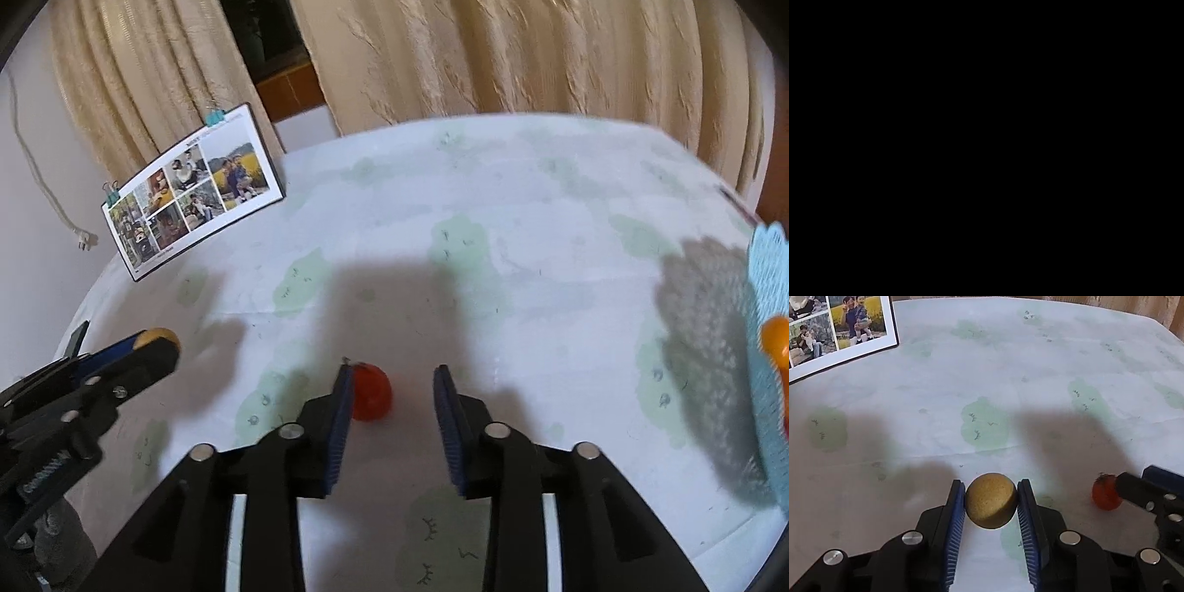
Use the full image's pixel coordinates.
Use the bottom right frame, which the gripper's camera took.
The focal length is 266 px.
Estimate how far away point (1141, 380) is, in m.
0.330
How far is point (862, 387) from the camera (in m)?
0.271
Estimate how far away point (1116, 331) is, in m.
0.437
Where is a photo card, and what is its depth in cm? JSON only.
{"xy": [791, 329], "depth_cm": 24.3}
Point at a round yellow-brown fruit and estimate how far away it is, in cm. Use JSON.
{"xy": [991, 501], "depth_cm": 11.0}
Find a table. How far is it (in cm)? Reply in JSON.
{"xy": [908, 403], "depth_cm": 25.9}
